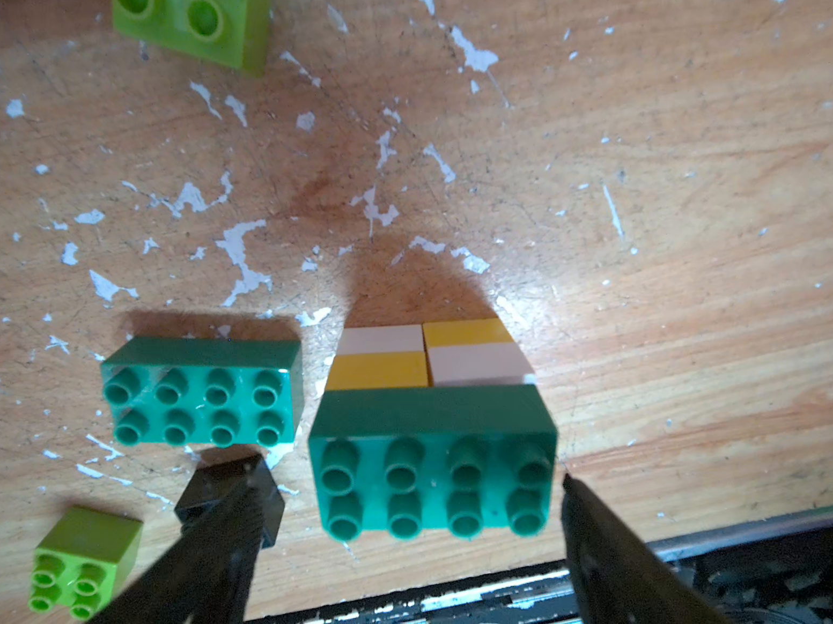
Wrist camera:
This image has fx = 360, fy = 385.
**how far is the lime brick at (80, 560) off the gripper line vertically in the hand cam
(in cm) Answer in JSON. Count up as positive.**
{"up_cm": -7.6}

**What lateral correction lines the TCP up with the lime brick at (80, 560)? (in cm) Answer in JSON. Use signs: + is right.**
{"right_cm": -13.9}

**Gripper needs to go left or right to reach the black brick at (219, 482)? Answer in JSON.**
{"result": "left"}

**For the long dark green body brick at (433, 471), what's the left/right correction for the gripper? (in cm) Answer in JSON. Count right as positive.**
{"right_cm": 0.7}

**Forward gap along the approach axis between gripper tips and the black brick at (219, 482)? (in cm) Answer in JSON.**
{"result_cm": 4.1}

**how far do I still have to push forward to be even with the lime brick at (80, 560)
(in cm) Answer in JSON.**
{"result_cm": 2.7}

